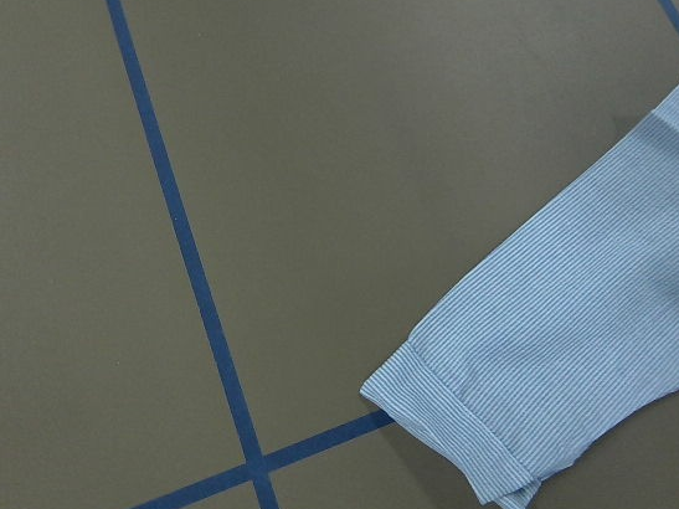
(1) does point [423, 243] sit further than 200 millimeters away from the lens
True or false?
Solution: True
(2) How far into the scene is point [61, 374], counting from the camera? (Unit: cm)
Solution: ~35.4 centimeters
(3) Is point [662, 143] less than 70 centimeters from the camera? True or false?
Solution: True
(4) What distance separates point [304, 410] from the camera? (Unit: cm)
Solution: ~35.2 centimeters
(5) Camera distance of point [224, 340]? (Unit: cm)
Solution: ~36.1 centimeters
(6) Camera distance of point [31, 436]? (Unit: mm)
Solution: ~345 millimeters
